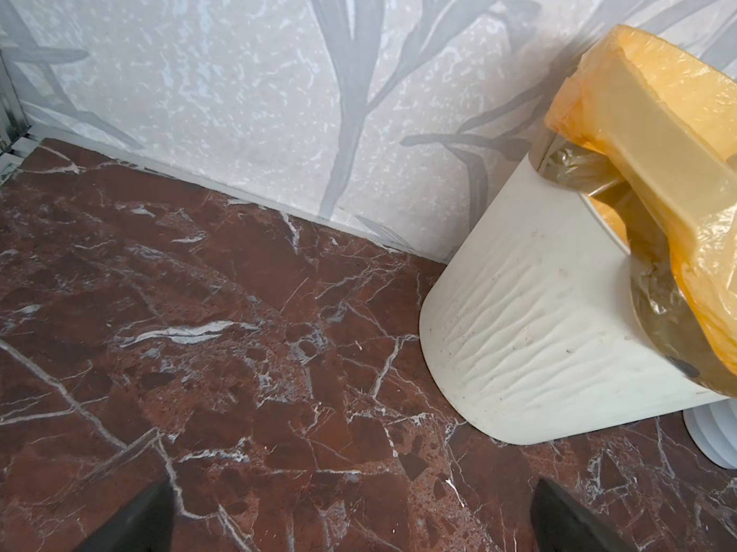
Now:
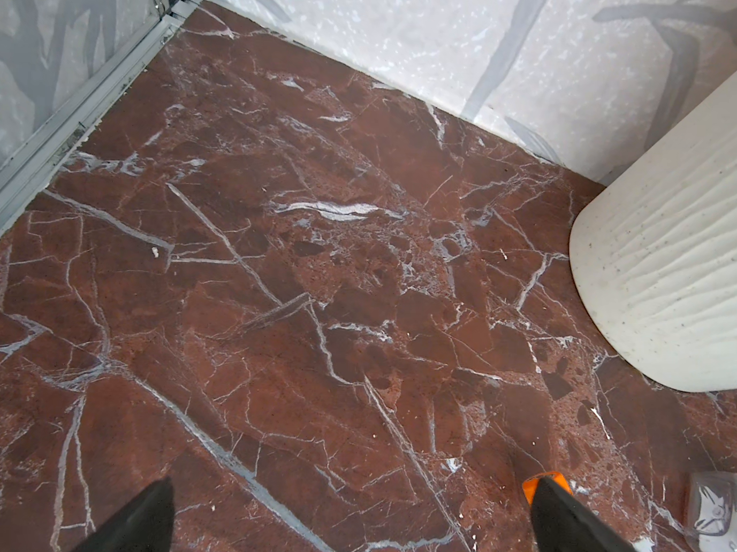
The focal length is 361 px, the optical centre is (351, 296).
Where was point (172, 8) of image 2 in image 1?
[13, 145]
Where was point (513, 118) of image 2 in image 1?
[362, 216]
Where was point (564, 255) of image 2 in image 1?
[414, 336]
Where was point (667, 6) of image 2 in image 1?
[451, 135]
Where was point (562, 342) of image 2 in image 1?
[416, 420]
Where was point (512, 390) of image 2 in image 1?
[371, 481]
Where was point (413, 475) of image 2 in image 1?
out of view
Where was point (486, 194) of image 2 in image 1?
[340, 291]
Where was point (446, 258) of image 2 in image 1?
[303, 360]
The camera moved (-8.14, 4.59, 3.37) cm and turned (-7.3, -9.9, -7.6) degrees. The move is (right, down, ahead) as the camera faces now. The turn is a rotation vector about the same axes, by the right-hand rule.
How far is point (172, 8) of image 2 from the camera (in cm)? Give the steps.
In image 1: (13, 145)
Lens distortion: small, but non-square pixels can throw off triangulation
Estimated depth ~ 41.3 cm
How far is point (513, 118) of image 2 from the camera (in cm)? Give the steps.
In image 1: (362, 216)
Lens distortion: small, but non-square pixels can throw off triangulation
Estimated depth ~ 45.1 cm
